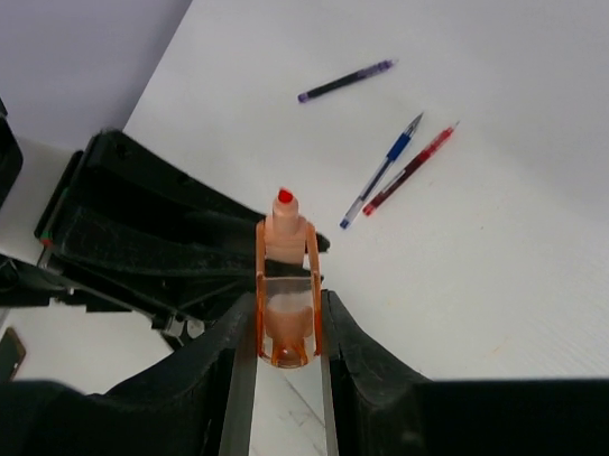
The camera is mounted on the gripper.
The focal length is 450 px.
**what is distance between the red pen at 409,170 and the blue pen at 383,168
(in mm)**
28 mm

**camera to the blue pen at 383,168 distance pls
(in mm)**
447 mm

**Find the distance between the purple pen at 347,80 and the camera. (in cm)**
48.4 cm

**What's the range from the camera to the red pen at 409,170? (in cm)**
43.2 cm

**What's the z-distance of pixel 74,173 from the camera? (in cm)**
21.1 cm

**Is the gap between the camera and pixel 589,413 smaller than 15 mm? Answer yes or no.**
No

